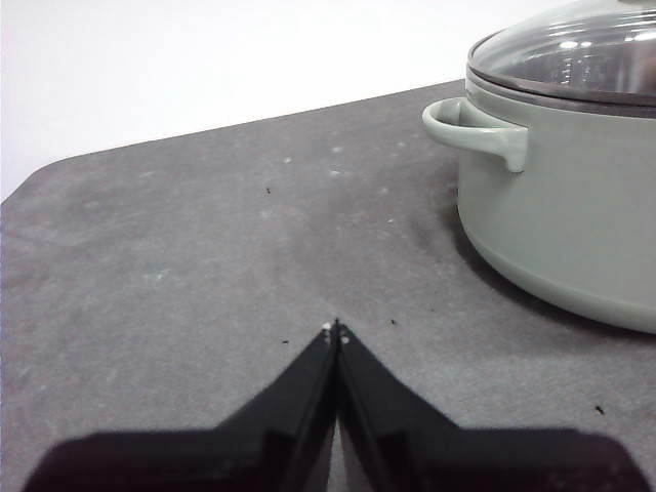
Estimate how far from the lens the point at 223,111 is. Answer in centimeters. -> 73.6cm.
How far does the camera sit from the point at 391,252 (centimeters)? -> Approximately 37.9cm.
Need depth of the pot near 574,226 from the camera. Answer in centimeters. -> About 24.0cm from the camera.
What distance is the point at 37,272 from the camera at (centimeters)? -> Roughly 43.2cm from the viewpoint.
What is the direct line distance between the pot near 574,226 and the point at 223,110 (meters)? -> About 0.612m, straight-line.
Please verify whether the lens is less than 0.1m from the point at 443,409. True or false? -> False.
